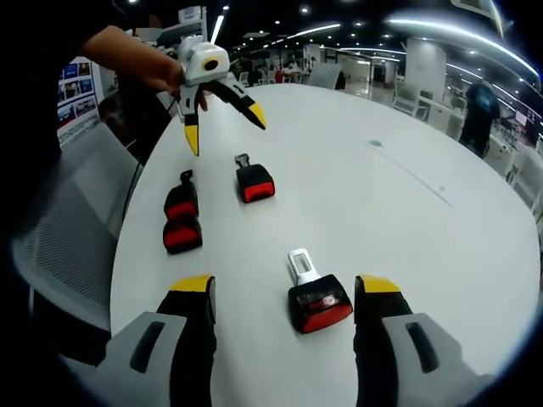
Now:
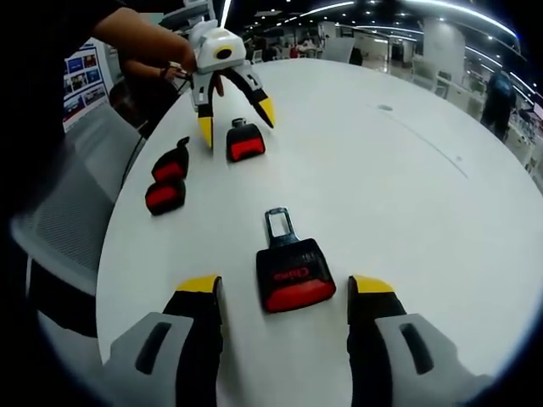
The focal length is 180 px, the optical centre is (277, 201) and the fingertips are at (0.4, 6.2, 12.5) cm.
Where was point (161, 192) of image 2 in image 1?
[179, 233]
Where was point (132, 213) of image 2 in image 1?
[142, 247]
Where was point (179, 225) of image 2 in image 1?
[201, 265]
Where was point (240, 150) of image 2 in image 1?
[252, 192]
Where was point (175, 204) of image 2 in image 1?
[194, 245]
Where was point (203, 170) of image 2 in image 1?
[215, 208]
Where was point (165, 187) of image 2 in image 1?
[182, 228]
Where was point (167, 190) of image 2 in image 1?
[185, 231]
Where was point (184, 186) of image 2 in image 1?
[199, 224]
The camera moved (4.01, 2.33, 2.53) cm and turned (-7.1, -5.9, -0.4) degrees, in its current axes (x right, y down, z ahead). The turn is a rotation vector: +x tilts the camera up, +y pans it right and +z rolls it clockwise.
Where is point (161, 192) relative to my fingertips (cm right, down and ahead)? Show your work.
In image 1: (179, 233)
Lens distortion: too large to triangulate
Depth ≈ 18.0 cm
Right of the camera ≈ -13.6 cm
Down from the camera ≈ -1.0 cm
From the fingertips = (right, down, depth) − fingertips = (-13.6, -1.0, 18.0) − (0.4, 6.2, 12.5) = (-14.0, -7.2, 5.5) cm
If I closed now, would that point be between the fingertips? no
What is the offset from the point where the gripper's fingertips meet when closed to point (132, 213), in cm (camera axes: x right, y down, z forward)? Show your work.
In image 1: (142, 247)
Lens distortion: too large to triangulate
Depth ≈ 20.3 cm
Right of the camera ≈ -21.5 cm
Down from the camera ≈ 1.8 cm
From the fingertips = (right, down, depth) − fingertips = (-21.5, 1.8, 20.3) − (0.4, 6.2, 12.5) = (-21.9, -4.4, 7.8) cm
If I closed now, would that point be between the fingertips? no
